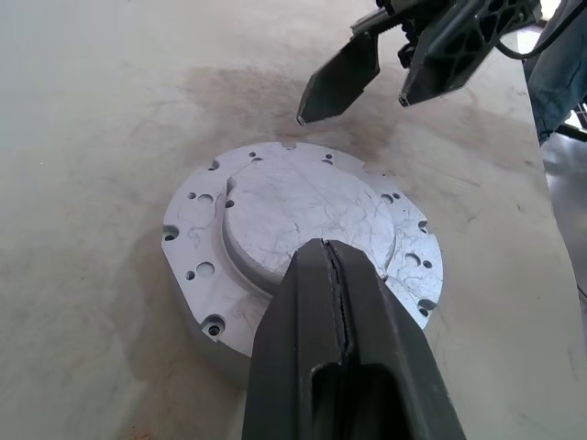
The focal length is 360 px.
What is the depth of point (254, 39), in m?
0.28
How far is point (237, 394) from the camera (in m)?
0.11
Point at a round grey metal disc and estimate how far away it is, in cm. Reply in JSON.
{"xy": [241, 214], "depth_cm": 11.2}
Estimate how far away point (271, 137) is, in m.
0.20
